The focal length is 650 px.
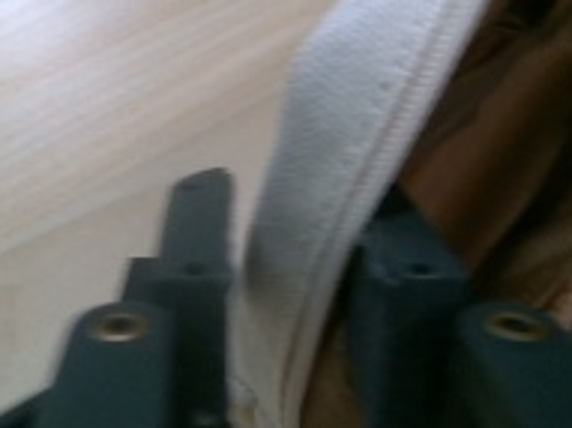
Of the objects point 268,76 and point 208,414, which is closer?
point 208,414

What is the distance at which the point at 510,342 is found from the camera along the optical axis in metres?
0.071

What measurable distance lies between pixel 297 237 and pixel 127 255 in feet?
0.352

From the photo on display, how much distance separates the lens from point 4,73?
0.726 feet

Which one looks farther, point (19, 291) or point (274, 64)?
point (274, 64)

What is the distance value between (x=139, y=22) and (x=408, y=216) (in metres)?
0.189

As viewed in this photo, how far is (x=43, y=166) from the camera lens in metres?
0.200

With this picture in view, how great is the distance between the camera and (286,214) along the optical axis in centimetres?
9.1

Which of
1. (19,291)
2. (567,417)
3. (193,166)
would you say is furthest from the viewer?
(193,166)

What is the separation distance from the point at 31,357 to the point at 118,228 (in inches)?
1.75

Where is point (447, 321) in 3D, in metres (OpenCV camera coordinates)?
(0.018, 0.012, 0.077)

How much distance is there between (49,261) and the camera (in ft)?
0.593

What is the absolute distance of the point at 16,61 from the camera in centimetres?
22.5

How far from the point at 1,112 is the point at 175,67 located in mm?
63

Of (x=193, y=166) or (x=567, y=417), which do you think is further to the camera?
(x=193, y=166)

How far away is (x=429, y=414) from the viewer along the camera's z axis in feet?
0.266

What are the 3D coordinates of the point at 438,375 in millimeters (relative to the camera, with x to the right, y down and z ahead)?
(18, 19, 79)

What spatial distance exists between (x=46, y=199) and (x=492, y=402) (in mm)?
160

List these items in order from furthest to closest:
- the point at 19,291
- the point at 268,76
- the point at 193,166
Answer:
the point at 268,76 → the point at 193,166 → the point at 19,291

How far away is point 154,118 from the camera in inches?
8.53

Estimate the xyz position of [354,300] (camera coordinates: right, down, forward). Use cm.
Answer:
(0.8, 1.1, 8.5)

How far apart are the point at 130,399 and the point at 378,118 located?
4.5 cm

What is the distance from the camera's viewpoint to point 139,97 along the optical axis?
22.2cm
